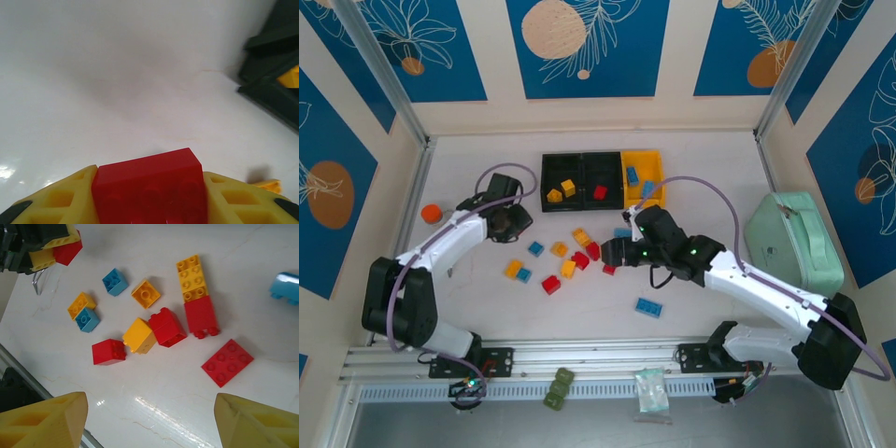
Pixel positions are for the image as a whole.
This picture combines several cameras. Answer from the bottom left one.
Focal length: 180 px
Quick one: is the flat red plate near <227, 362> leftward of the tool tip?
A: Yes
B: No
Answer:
B
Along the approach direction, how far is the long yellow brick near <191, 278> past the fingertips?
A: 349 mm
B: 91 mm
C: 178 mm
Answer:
C
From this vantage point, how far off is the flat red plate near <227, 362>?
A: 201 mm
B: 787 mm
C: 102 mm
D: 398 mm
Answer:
A
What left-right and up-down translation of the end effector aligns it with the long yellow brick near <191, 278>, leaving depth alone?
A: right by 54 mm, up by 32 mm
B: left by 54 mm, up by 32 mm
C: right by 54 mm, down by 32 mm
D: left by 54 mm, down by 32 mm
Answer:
A
